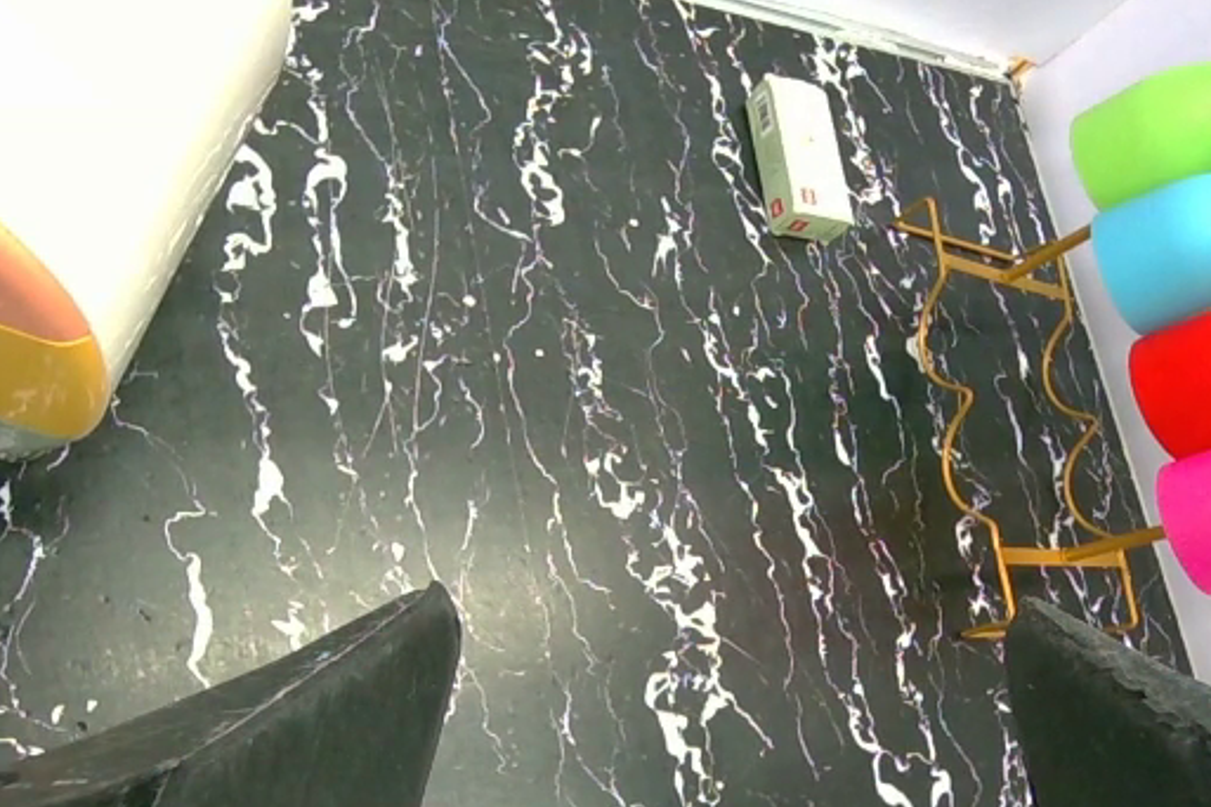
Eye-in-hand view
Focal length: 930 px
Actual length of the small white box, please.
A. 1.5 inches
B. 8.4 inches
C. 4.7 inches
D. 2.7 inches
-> C
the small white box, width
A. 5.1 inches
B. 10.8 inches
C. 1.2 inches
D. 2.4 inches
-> D
